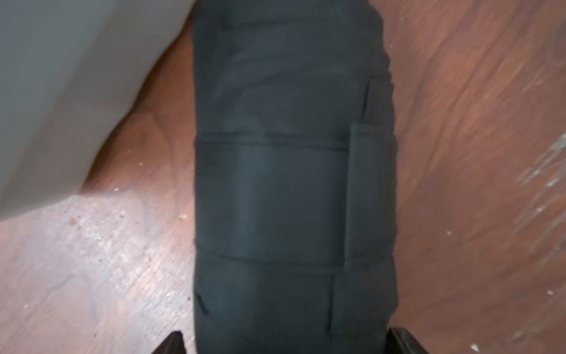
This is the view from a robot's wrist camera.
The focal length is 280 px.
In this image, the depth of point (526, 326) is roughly 0.10 m.
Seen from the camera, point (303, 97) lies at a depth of 0.07 m.
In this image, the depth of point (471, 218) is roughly 0.10 m.
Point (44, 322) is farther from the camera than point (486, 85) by 0.03 m.
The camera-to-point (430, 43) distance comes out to 0.10 m.
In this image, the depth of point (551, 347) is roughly 0.10 m.
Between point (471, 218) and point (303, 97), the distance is 0.08 m.
